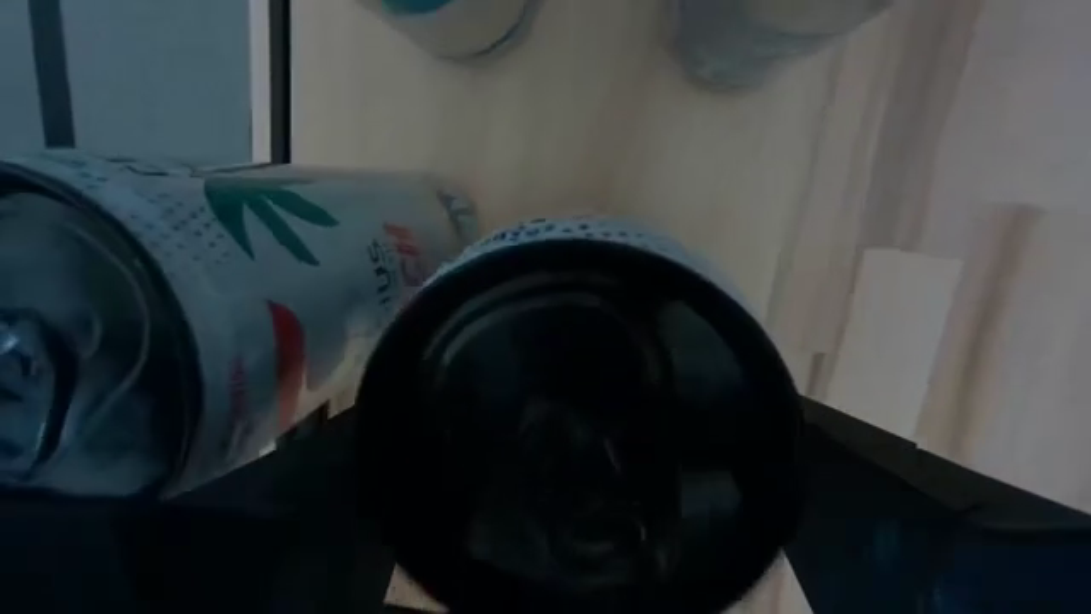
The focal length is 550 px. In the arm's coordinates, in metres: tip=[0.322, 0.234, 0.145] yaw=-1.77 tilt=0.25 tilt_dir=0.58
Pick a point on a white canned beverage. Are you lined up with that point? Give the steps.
White canned beverage: pixel (207, 290)
Where the gripper would land: (600, 408)
Offset right in the image ~ -0.048 m
Offset up in the image ~ 0.028 m
Image right, in the arm's axes = (cos(yaw), sin(yaw)) = (cos(-1.77), sin(-1.77)) = (-0.198, -0.980)
Image up, in the arm's axes = (-sin(yaw), cos(yaw)) = (0.980, -0.198)
Move = offset right * image right + offset up * image up = -0.048 * (-0.198, -0.980) + 0.028 * (0.980, -0.198) = (0.037, 0.041) m
Target = tip + move = (0.322, 0.234) + (0.037, 0.041) = (0.359, 0.275) m
Length of the move = sqrt(0.037**2 + 0.041**2) = 0.055 m
Lined up (within 0.02 m)? 0.055 >= 0.02, so no
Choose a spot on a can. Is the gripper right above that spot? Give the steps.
Can: pixel (577, 389)
Where the gripper would land: (600, 408)
Offset right in the image ~ 0.000 m
Offset up in the image ~ 0.014 m
Image right, in the arm's axes = (cos(yaw), sin(yaw)) = (cos(-1.77), sin(-1.77)) = (-0.198, -0.980)
Image up, in the arm's axes = (-sin(yaw), cos(yaw)) = (0.980, -0.198)
Move = offset right * image right + offset up * image up = 0.000 * (-0.198, -0.980) + 0.014 * (0.980, -0.198) = (0.014, -0.003) m
Target = tip + move = (0.322, 0.234) + (0.014, -0.003) = (0.336, 0.231) m
Length of the move = sqrt(0.014**2 + (-0.003)**2) = 0.014 m
Lined up (within 0.02 m)? 0.014 < 0.02, so yes
